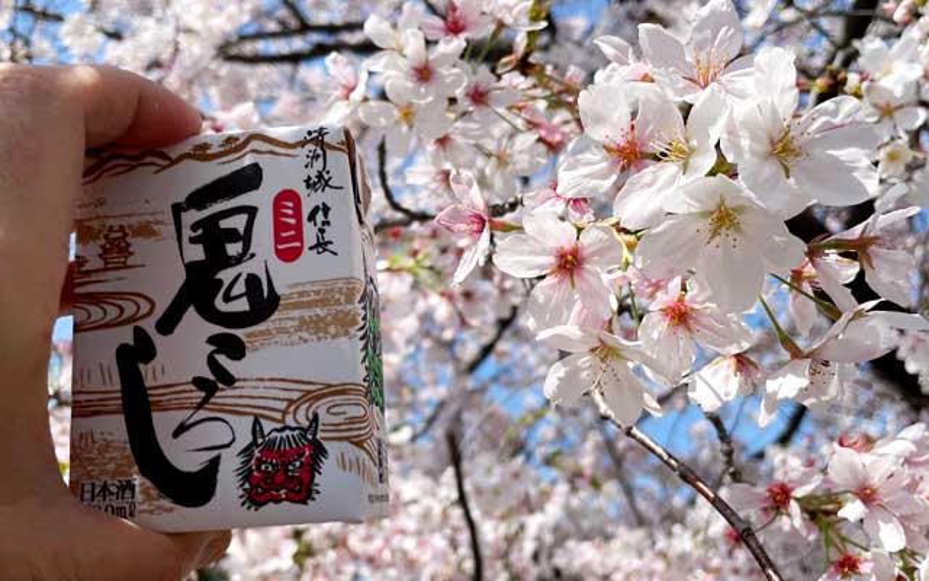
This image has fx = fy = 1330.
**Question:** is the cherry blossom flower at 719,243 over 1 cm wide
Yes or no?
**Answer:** yes

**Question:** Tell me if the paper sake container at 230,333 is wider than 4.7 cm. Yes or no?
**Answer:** yes

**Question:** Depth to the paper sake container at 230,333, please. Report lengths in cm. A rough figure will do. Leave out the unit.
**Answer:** 31

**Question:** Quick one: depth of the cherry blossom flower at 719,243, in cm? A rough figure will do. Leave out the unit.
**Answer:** 28

